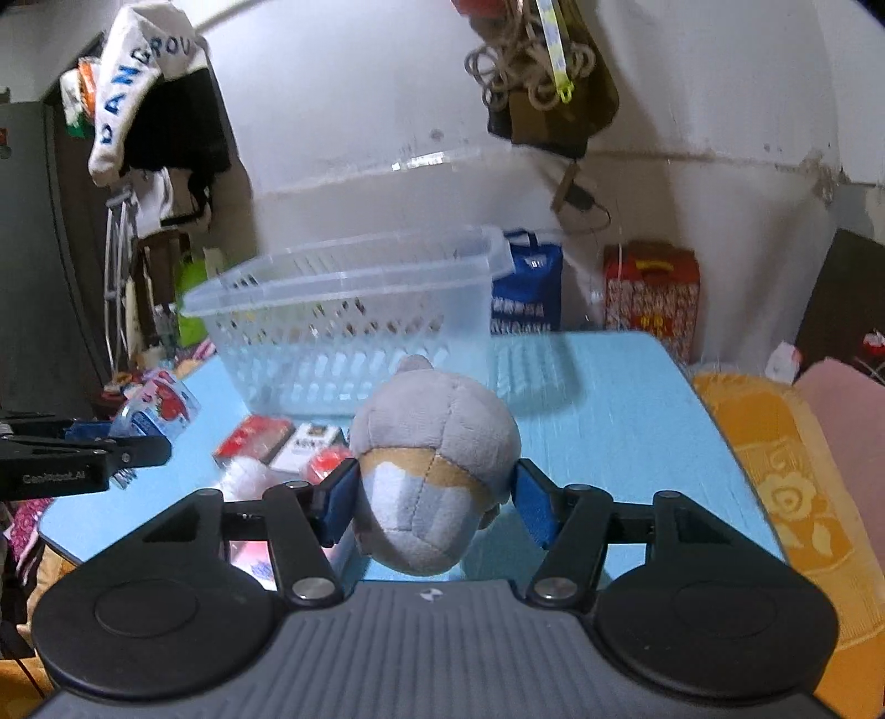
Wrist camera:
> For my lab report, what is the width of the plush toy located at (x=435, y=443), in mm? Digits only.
54
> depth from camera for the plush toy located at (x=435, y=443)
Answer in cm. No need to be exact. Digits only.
12
